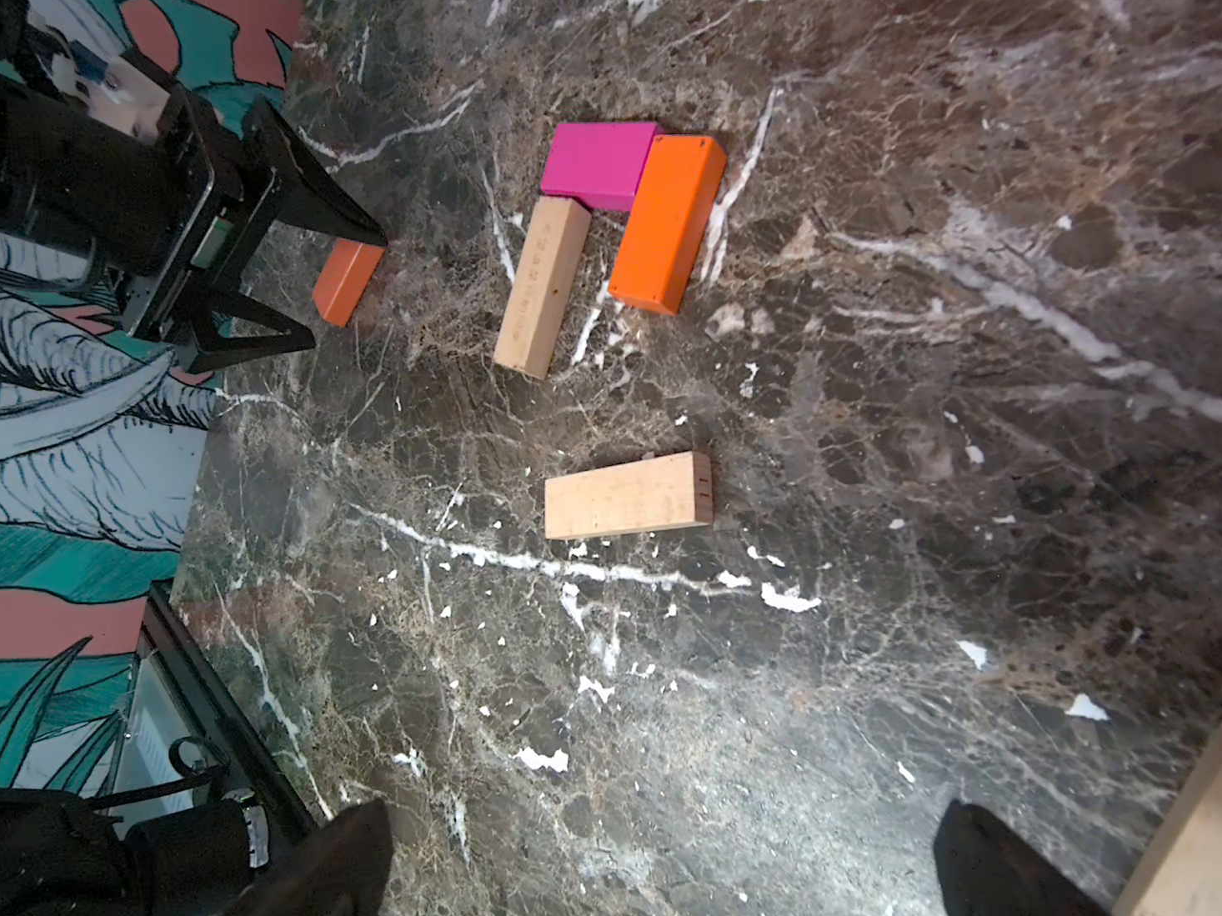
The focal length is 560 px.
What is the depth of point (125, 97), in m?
0.289
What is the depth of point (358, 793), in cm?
33.1
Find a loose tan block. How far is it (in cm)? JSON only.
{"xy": [626, 496], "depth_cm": 22.1}
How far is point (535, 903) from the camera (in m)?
0.248
